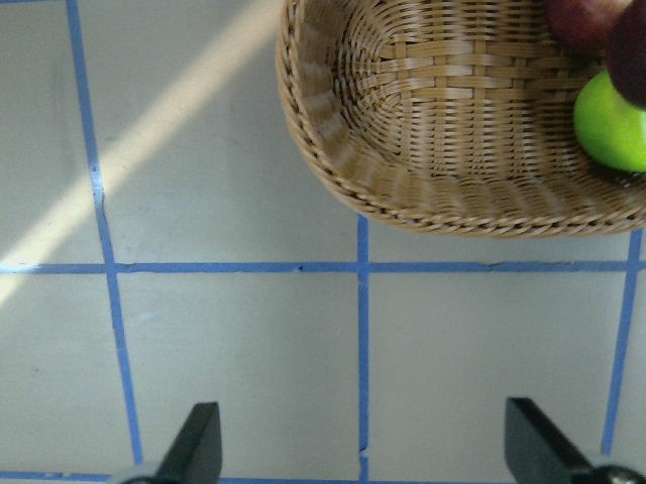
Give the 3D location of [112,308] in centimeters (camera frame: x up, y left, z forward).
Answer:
(-6.4, 20.5, 45.2)

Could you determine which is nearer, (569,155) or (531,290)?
(569,155)

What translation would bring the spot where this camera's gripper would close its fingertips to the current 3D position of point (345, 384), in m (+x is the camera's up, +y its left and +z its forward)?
(-0.082, -0.008, 0.300)

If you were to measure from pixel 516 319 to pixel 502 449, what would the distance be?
0.467 ft

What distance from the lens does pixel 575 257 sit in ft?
1.367

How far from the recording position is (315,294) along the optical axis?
43.8 centimetres

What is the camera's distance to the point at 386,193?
0.360 meters

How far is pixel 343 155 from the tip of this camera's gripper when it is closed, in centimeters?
24.3

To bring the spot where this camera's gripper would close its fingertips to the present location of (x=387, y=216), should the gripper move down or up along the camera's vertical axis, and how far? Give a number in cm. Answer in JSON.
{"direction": "up", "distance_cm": 7.7}

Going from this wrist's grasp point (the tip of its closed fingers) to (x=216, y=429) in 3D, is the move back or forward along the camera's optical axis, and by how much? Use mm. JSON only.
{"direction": "back", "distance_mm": 19}

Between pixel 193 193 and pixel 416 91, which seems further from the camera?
pixel 193 193

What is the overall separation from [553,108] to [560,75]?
2.6 centimetres

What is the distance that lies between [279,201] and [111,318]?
203 millimetres

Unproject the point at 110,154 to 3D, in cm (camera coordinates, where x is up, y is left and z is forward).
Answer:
(7.7, 18.9, 41.4)

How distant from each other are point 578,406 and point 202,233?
397mm

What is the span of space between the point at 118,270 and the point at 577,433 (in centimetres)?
47.3

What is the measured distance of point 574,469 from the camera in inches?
4.27

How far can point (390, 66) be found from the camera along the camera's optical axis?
378 millimetres

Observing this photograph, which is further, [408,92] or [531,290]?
[531,290]

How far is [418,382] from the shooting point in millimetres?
456

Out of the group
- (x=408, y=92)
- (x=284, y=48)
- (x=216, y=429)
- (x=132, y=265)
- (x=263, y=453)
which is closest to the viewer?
(x=216, y=429)

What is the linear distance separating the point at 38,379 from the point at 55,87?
0.291 m

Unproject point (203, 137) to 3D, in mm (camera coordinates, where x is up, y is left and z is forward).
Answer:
(90, 105, 406)

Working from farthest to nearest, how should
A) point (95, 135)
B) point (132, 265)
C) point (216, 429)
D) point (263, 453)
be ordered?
point (263, 453) → point (132, 265) → point (95, 135) → point (216, 429)

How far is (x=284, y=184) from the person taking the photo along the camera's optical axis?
413 mm

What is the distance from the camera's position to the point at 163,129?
0.406m

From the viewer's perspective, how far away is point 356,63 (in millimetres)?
380
